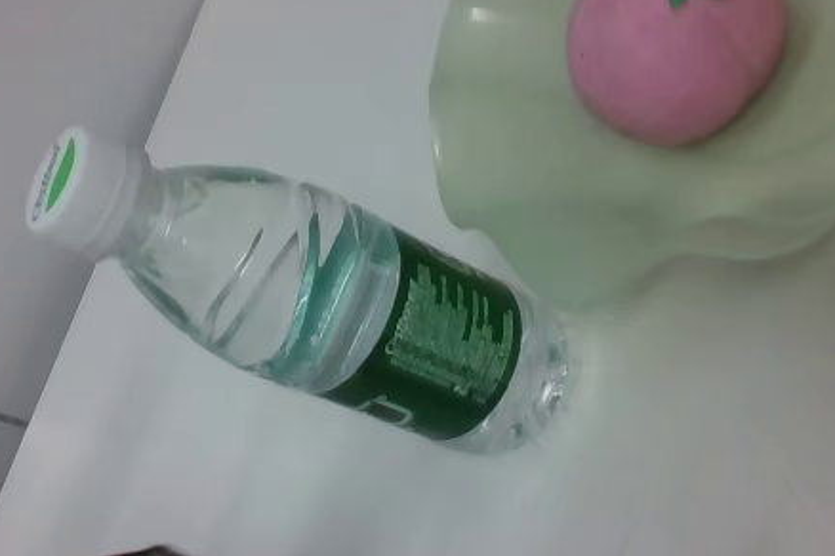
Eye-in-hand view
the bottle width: 57 millimetres
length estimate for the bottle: 180 millimetres
